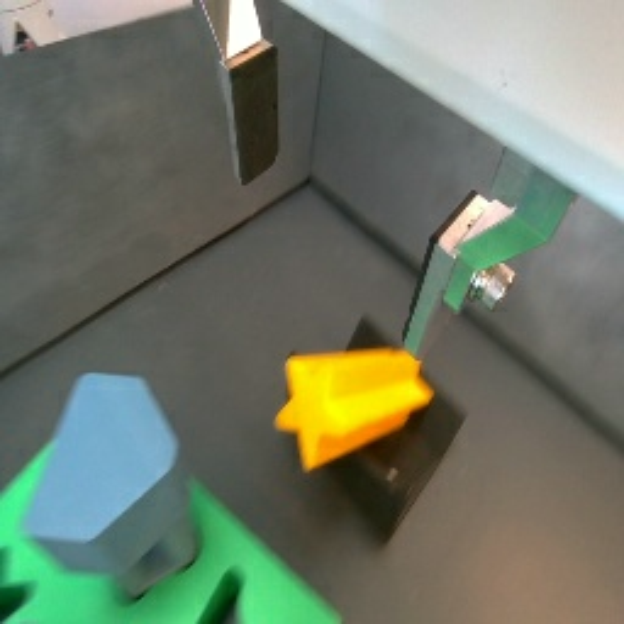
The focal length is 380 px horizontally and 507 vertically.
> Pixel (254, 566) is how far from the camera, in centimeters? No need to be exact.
25
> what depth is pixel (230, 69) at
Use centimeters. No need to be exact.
13
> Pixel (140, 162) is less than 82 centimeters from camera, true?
yep
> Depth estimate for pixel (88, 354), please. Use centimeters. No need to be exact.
39
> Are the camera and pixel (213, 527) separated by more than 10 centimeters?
yep
